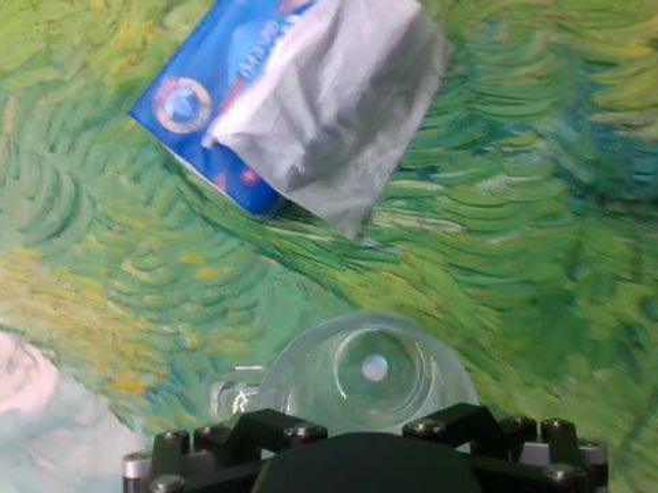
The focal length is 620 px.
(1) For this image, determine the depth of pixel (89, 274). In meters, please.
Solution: approximately 0.407 m
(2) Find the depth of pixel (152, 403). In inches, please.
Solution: approximately 15.9 in
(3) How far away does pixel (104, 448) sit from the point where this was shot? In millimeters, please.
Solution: approximately 407 mm
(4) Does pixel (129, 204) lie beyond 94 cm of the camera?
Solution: no
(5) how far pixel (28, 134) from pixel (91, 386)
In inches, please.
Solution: approximately 6.5 in
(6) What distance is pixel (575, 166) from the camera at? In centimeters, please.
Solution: approximately 37.5 cm
